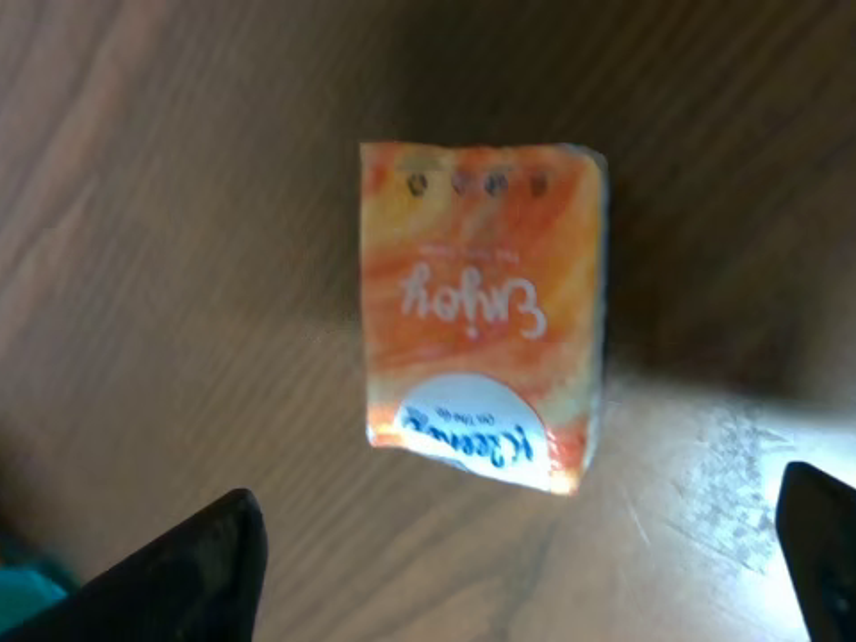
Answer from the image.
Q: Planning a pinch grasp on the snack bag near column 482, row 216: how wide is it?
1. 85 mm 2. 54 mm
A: 2
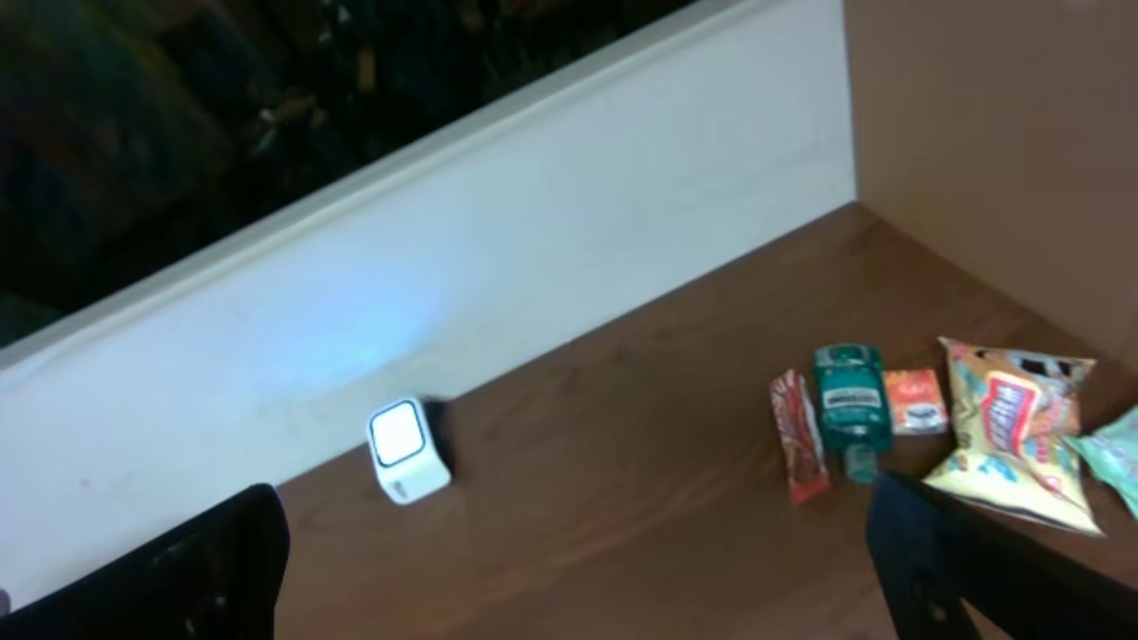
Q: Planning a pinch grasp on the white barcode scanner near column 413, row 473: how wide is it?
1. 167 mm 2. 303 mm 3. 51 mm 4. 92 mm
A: 4
